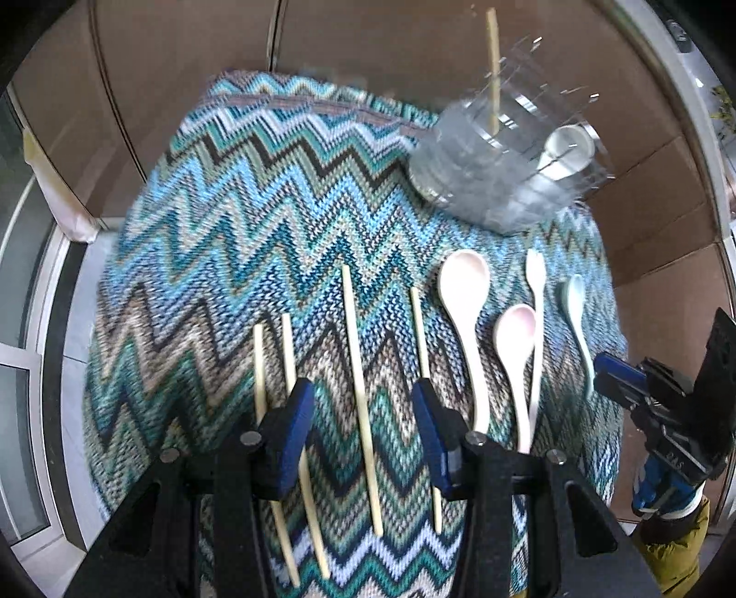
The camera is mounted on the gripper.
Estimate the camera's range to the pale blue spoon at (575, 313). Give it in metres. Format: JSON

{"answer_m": 0.248}

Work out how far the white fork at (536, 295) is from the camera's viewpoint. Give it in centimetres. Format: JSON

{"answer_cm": 23.8}

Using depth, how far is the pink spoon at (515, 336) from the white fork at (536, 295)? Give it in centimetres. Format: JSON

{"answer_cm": 6.5}

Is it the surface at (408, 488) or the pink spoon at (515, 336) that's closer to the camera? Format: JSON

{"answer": "surface at (408, 488)"}

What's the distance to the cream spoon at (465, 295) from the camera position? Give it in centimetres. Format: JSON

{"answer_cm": 21.1}

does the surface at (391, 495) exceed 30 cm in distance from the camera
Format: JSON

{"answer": false}

